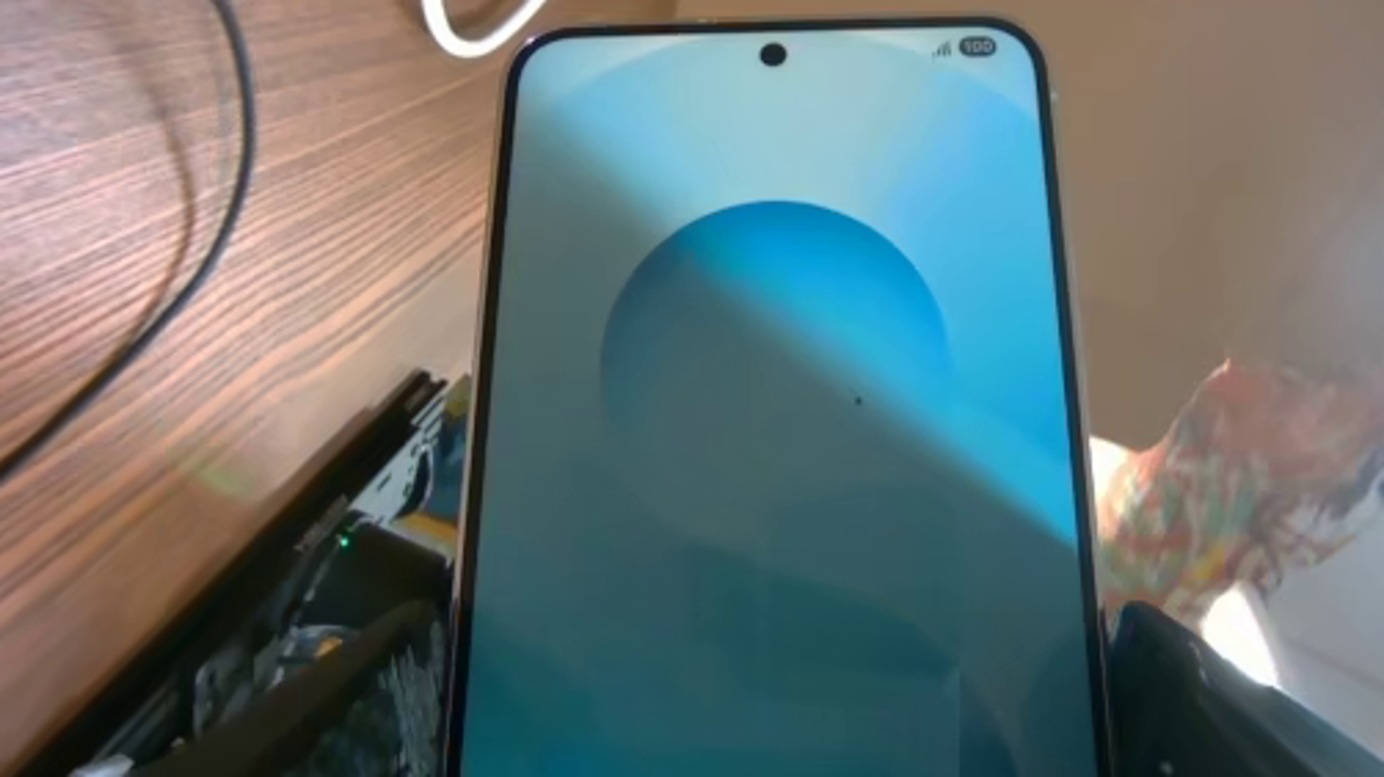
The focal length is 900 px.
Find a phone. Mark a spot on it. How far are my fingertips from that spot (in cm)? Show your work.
Where the fingertips would meet: at (775, 644), depth: about 9.5 cm
Phone: at (778, 613), depth: about 9.4 cm
Forward = object depth - fingertip depth = 9.4 - 9.5 = -0.1 cm
Right of the fingertips: about 0.0 cm
Down from the fingertips: about -0.4 cm
Straight-line distance = sqrt(forward^2 + right^2 + down^2) = sqrt((-0.1)^2 + 0.0^2 + (-0.4)^2) = 0.4 cm
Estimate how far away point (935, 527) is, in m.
0.096
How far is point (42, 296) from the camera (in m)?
0.260
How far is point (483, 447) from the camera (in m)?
0.098
